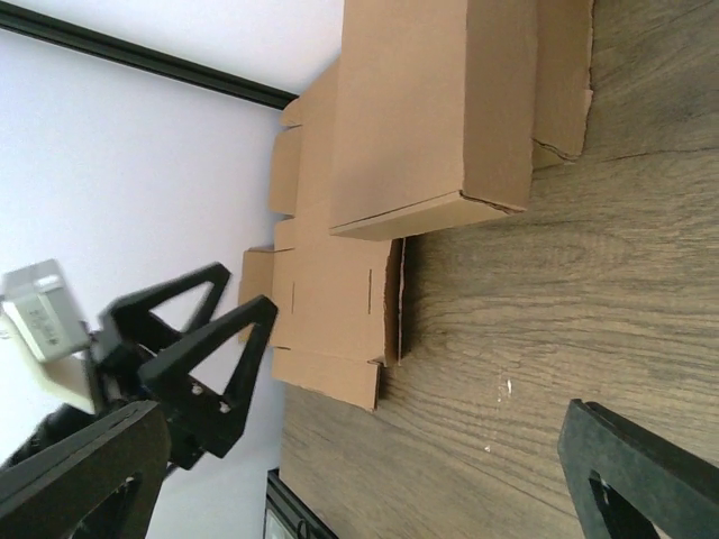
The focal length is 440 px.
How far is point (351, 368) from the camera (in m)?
0.597
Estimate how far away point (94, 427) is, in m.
0.080
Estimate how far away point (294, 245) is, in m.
0.803
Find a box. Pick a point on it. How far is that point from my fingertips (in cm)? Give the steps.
Where the fingertips would meet: pixel (364, 427), depth: about 9.5 cm
Box: pixel (443, 134), depth: about 29.9 cm
Forward = object depth - fingertip depth = 29.9 - 9.5 = 20.4 cm
Right of the fingertips: about 5.7 cm
Down from the fingertips: about -12.7 cm
Distance = sqrt(forward^2 + right^2 + down^2) = sqrt(20.4^2 + 5.7^2 + (-12.7)^2) = 24.7 cm
